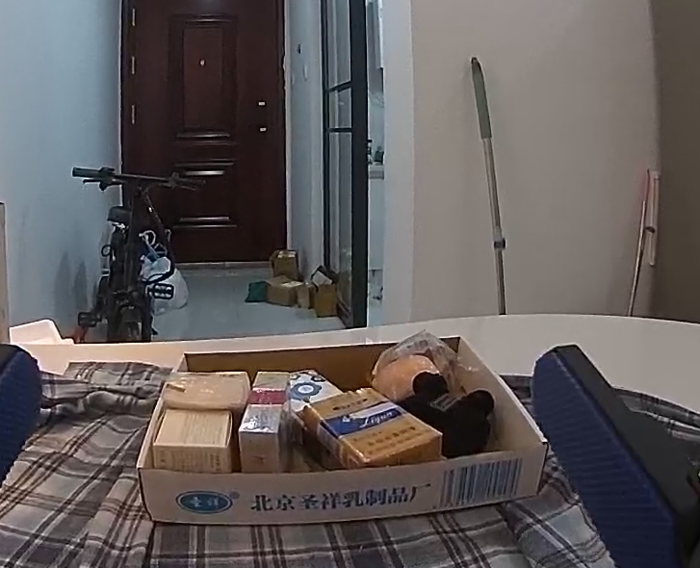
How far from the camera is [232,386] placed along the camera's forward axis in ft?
1.203

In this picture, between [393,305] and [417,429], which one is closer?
[417,429]

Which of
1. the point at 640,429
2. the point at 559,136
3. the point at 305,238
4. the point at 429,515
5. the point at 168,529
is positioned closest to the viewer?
the point at 640,429

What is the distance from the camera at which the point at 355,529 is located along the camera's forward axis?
32.8 cm

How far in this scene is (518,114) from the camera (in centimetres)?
171.6

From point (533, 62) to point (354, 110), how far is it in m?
1.114

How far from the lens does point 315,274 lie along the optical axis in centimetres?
346.1

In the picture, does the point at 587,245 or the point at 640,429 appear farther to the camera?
the point at 587,245

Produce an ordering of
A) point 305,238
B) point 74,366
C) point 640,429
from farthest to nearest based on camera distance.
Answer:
point 305,238 → point 74,366 → point 640,429

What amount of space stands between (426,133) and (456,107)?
126mm

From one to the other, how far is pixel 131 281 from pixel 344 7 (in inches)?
66.22

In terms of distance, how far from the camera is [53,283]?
7.368ft

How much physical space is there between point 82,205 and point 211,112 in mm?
1572

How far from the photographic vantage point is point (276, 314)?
127.71 inches

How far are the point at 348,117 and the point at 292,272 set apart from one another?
3.852 feet

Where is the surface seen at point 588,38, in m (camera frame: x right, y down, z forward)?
(0.810, -0.771, 1.720)

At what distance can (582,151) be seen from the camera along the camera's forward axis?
1.797m

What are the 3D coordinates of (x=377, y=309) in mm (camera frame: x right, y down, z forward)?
(139, 128, 2942)

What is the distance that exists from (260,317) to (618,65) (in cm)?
219.9

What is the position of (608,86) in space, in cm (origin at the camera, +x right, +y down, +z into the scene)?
(88.2, -62.2, 177.4)

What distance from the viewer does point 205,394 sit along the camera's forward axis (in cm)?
36.2

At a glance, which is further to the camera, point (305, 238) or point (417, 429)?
point (305, 238)

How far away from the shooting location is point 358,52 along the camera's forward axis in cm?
256.0
